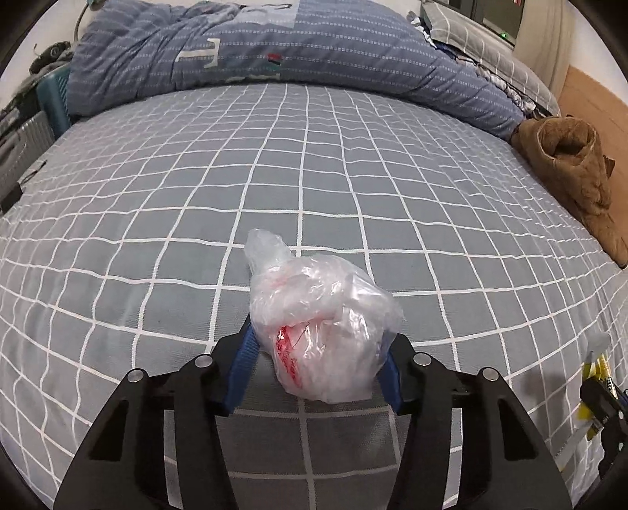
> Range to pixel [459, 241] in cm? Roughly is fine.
20 cm
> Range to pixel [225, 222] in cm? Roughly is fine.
18 cm
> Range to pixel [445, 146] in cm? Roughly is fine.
37 cm
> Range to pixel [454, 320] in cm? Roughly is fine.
14 cm
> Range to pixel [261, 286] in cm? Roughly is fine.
10 cm
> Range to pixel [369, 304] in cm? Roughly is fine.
8 cm
